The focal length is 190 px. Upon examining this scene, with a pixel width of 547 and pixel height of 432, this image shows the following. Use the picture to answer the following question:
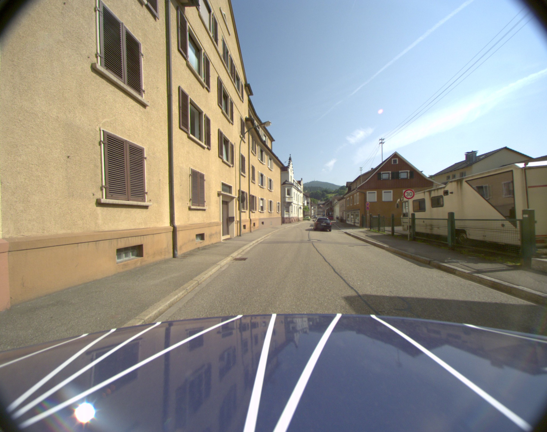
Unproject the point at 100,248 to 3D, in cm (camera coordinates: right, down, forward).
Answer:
(-377, 65, 416)

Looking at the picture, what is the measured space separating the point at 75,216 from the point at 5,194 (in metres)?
0.96

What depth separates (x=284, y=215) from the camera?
1542 inches

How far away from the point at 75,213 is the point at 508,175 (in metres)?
12.5

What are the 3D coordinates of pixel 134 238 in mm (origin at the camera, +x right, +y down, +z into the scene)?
(-3640, 523, 4980)

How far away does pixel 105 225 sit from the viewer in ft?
14.3

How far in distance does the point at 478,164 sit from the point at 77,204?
45861 millimetres

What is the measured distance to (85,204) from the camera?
13.0 feet

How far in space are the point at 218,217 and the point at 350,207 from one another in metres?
28.3

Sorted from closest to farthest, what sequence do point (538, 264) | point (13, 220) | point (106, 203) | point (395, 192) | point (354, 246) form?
point (13, 220)
point (106, 203)
point (538, 264)
point (354, 246)
point (395, 192)

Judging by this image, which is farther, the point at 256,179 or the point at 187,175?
the point at 256,179

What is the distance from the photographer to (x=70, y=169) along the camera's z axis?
3695mm

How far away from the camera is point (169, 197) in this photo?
6377 mm

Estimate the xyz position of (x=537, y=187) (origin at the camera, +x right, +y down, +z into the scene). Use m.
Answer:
(8.48, -0.98, 6.20)

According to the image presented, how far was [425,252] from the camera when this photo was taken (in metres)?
8.29

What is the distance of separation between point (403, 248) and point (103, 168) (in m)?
11.6

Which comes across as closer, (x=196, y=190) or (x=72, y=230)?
(x=72, y=230)

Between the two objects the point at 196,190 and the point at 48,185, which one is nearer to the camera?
the point at 48,185

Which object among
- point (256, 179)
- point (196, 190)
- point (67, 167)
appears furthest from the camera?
point (256, 179)

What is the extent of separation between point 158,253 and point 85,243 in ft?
6.96

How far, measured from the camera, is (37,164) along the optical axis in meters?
3.23

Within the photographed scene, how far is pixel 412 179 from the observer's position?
24.3 metres

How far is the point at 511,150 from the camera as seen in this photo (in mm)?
29517
